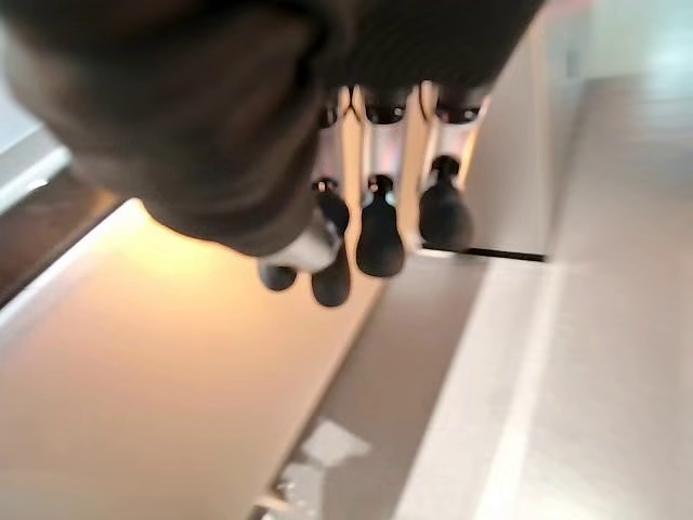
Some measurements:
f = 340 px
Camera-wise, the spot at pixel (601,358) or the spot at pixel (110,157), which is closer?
the spot at pixel (110,157)

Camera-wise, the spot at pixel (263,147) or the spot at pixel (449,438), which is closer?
the spot at pixel (263,147)

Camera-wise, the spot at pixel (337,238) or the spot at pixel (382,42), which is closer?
the spot at pixel (382,42)

